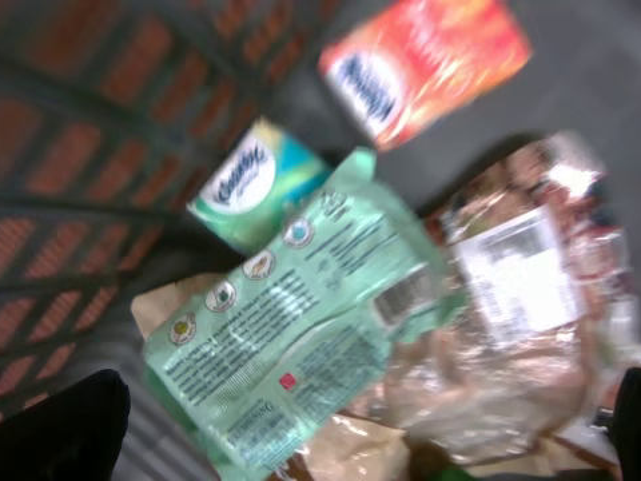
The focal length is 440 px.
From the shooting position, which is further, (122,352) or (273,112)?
(122,352)

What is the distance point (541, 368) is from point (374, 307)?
0.09 metres

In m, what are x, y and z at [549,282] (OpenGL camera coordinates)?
(0.096, -0.018, -0.173)

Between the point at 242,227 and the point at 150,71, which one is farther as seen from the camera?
the point at 242,227

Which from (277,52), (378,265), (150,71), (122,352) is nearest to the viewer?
(150,71)

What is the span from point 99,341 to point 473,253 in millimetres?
188

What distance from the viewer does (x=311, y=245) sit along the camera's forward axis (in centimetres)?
16.2

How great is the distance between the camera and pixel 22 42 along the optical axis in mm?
99

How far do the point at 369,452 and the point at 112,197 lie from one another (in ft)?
0.51

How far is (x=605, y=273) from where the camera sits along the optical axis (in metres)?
0.17

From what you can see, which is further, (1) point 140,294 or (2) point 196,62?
(1) point 140,294

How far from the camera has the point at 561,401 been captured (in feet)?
0.59

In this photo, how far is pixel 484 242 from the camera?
17.7cm

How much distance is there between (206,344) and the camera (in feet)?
0.54

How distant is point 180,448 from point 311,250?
0.480 feet

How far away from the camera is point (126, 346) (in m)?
0.23

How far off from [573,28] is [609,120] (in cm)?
4.6

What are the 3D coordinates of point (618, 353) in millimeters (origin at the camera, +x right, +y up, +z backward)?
(128, -48, -174)

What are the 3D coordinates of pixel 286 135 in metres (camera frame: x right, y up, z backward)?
(-0.015, 0.047, -0.196)

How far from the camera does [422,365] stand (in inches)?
7.50

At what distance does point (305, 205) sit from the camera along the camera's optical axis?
0.556ft

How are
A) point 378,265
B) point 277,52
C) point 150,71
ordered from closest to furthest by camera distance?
point 150,71 < point 378,265 < point 277,52

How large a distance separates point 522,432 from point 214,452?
0.13 m
